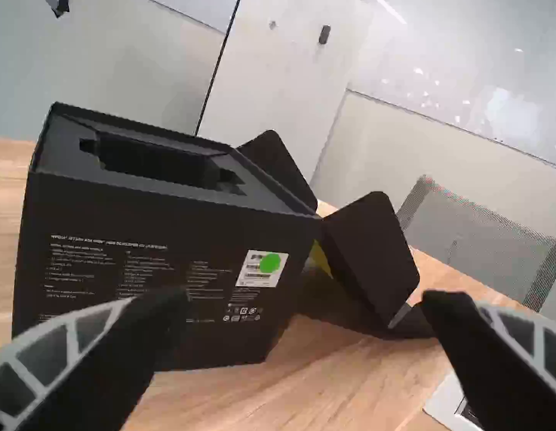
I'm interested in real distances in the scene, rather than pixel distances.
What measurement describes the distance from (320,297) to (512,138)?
235.0cm

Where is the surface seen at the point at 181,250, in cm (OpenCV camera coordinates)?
(-6.7, 2.4, 26.2)

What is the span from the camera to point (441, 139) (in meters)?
2.55

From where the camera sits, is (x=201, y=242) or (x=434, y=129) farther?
(x=434, y=129)

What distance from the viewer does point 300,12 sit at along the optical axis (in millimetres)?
2245

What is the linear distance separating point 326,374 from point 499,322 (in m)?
0.32

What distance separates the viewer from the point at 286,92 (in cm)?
246.5

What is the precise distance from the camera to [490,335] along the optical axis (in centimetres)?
7.6

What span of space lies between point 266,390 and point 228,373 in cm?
3.7

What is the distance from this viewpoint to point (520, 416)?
0.212ft

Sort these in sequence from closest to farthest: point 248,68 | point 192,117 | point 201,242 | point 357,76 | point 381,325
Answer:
point 201,242
point 381,325
point 248,68
point 192,117
point 357,76

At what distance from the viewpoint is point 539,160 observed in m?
2.15

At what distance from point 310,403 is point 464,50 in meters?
2.79

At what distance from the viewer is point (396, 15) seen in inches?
107.46

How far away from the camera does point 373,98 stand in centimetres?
287.1

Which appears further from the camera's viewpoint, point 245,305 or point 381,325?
point 381,325

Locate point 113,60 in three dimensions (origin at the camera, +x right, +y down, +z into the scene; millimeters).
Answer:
(-862, -796, 1863)

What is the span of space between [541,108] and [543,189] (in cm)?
52.2

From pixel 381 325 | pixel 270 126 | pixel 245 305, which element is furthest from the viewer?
pixel 270 126

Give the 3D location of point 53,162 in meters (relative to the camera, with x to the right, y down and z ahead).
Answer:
(-0.153, -0.035, 0.246)

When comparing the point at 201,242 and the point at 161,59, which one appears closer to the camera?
the point at 201,242

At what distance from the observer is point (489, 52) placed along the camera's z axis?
2.31 metres

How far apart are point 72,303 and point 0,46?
183.7 centimetres
